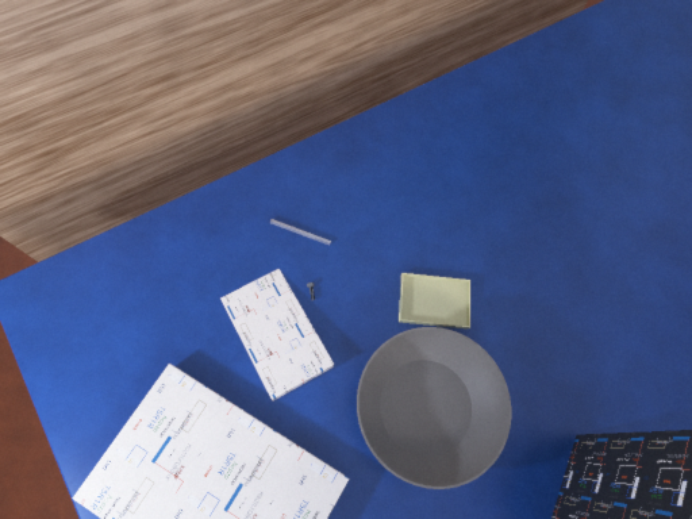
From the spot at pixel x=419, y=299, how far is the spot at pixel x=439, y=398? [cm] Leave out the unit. 11.8
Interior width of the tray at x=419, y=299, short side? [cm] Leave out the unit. 5.6
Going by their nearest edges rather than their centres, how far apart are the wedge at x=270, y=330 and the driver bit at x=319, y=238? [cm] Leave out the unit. 5.0
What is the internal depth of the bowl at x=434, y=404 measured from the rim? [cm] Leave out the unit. 4.1
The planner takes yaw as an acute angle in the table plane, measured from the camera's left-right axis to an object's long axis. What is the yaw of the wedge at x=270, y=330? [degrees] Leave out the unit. 60
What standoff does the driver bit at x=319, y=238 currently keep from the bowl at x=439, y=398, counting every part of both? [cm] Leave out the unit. 14.6
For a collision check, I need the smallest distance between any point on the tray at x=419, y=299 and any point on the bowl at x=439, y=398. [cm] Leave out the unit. 2.8
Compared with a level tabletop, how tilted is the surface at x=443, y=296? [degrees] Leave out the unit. 0
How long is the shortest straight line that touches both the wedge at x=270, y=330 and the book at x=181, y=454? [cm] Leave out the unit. 2.5
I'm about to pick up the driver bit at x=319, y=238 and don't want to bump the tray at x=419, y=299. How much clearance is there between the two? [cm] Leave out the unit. 9.5
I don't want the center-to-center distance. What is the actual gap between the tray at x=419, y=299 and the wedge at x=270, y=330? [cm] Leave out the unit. 9.4
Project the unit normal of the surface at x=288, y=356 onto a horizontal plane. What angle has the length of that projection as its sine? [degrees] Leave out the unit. 9
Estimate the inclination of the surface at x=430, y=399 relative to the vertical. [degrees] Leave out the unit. 90
